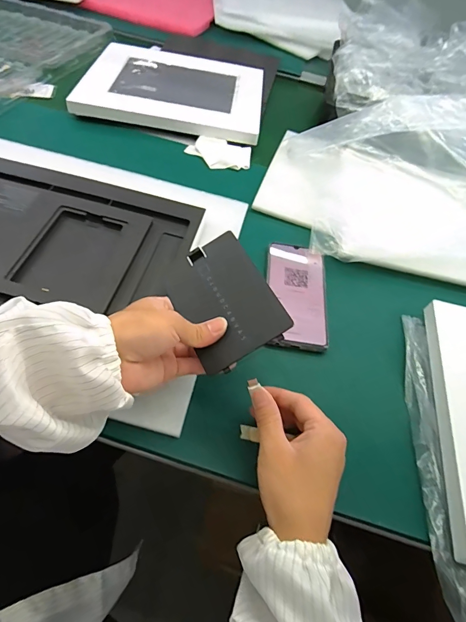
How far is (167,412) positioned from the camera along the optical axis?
328mm

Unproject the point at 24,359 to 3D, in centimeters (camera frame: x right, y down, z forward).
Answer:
(-12.6, 2.9, 21.9)

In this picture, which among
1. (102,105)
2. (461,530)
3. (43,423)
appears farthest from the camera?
(102,105)

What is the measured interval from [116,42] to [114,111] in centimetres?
25.5

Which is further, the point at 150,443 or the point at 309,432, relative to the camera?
the point at 150,443

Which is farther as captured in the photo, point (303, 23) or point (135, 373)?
point (303, 23)

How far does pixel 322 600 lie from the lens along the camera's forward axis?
0.211 m

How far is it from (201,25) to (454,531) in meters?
1.091

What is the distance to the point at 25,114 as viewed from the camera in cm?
56.8

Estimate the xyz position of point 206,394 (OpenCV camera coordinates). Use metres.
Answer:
(-0.026, 0.081, 0.354)

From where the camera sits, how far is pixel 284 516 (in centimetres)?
24.1

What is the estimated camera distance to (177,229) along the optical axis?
44.2cm

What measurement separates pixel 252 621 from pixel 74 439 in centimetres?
15.6

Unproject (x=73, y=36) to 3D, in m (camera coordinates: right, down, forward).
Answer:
(-0.343, -0.586, 0.771)

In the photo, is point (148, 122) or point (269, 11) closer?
point (148, 122)

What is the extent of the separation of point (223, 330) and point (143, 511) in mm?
856

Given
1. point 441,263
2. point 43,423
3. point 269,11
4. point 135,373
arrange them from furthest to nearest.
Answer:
point 269,11
point 441,263
point 135,373
point 43,423

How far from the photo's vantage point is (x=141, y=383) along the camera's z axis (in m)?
0.273

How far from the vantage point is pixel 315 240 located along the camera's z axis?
1.575 ft

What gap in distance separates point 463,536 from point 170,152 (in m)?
0.580

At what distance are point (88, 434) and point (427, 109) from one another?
58.8 centimetres

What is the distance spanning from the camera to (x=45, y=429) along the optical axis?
0.215 metres

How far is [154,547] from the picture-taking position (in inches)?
36.18
